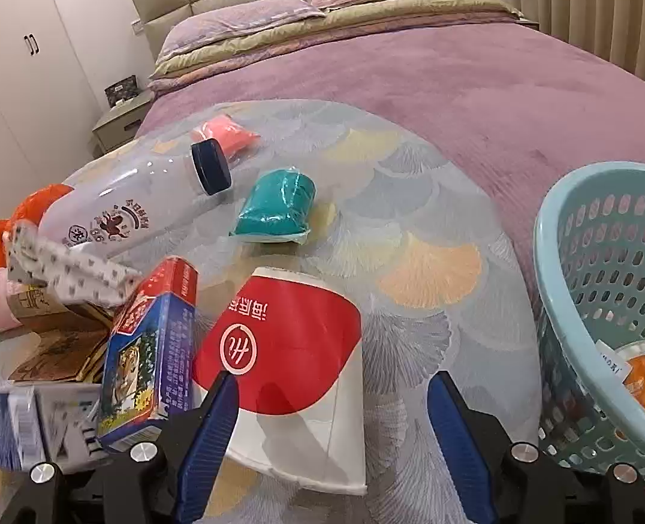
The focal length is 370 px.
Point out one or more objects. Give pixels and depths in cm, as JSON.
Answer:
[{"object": "red-and-white paper cup", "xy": [291, 373], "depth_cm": 12.5}, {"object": "toothpaste box", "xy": [151, 362], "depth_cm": 13.9}, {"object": "table", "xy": [427, 273], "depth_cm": 18.3}]

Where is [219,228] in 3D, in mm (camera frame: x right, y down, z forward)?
(-70, -23, 244)

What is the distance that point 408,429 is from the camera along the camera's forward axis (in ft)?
0.440

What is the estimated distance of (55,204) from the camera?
0.234 m

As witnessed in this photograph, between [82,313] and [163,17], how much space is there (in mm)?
2067

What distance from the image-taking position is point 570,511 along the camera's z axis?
53 mm

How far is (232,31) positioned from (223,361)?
5.199ft

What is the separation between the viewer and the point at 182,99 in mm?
1193

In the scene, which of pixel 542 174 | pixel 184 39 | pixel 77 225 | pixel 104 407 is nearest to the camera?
pixel 104 407

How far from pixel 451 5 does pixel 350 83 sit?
92.2 centimetres

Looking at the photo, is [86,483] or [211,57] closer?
[86,483]

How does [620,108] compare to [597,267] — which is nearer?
[597,267]

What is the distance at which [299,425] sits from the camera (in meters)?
0.117

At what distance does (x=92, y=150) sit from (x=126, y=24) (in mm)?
809

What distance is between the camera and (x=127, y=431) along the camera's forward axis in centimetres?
12.6

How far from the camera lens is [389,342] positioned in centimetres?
16.2

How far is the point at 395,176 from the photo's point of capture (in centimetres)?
24.0

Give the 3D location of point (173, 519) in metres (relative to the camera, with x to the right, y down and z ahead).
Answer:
(-0.032, 0.052, 0.058)
